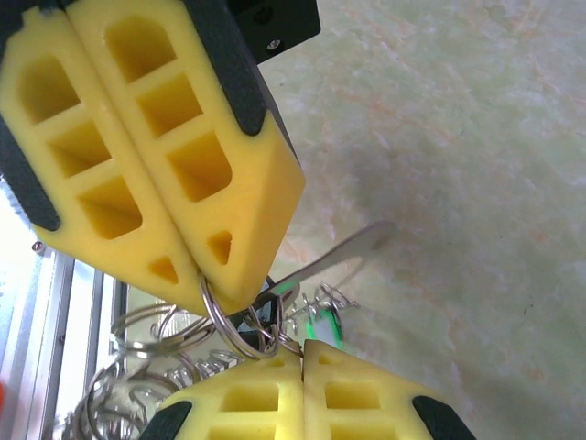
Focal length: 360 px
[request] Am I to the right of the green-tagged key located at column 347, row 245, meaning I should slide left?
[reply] no
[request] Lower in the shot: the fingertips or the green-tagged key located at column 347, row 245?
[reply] the fingertips
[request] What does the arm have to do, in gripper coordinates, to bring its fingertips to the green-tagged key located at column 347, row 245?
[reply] 4.6 centimeters right, 8.6 centimeters down and 22.0 centimeters forward
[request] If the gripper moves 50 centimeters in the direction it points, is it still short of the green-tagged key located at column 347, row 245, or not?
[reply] no
